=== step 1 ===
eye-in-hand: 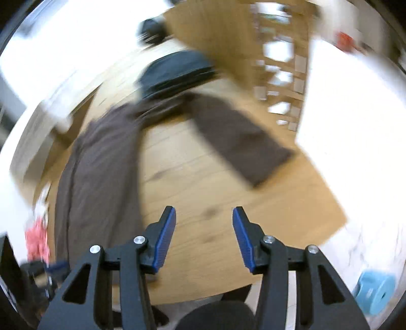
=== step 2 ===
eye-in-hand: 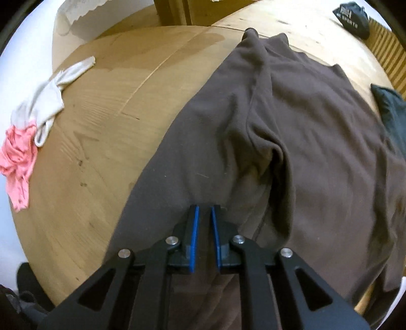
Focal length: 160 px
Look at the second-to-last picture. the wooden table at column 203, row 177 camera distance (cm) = 21.8
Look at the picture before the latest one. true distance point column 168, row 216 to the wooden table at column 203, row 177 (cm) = 12.1
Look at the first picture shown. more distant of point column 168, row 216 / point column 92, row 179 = point column 92, row 179
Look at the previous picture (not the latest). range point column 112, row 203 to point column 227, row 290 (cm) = 22.8
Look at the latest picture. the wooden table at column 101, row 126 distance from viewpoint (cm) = 16.2
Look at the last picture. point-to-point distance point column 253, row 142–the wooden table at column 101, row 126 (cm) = 17.8
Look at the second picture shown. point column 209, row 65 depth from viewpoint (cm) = 17.7
